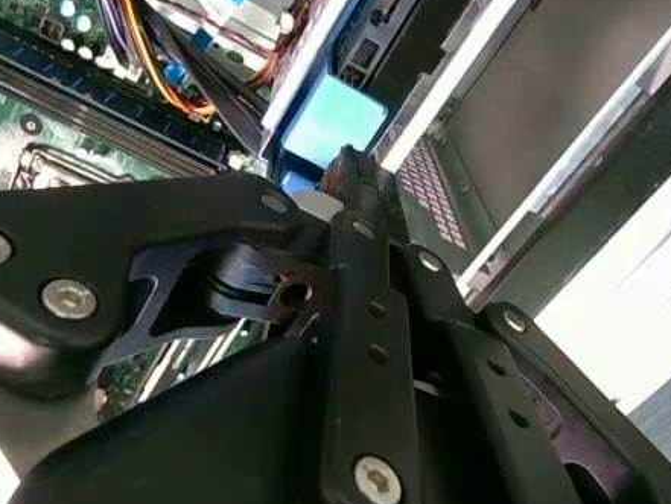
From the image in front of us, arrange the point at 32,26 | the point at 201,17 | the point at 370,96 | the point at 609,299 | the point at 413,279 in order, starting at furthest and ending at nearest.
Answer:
the point at 609,299 → the point at 32,26 → the point at 201,17 → the point at 370,96 → the point at 413,279

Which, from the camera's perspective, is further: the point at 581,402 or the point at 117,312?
the point at 581,402

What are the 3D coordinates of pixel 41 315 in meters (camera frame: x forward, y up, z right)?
(0.068, -0.007, -0.034)

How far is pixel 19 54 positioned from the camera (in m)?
0.279

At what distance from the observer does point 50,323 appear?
0.068 metres

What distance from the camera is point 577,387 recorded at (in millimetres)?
110

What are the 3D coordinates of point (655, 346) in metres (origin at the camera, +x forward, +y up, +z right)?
(0.442, -0.068, 0.229)

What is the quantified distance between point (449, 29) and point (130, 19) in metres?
0.141

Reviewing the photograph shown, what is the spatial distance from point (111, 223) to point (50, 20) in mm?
247

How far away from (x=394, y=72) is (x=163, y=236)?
106 mm

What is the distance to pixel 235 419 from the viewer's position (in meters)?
0.073

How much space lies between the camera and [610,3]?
223 mm

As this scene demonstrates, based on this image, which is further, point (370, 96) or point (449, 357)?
point (370, 96)

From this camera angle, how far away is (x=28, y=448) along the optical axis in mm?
65

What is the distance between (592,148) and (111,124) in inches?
9.47

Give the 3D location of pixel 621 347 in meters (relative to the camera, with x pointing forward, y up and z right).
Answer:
(0.442, -0.069, 0.206)

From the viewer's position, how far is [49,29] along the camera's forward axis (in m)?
0.286

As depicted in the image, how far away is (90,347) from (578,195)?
0.480 feet

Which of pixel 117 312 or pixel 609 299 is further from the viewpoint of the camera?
pixel 609 299

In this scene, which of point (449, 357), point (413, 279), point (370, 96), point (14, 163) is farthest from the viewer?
point (14, 163)

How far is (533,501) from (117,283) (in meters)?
0.058

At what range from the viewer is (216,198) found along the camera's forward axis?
10.7cm

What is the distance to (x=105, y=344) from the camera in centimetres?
7.1
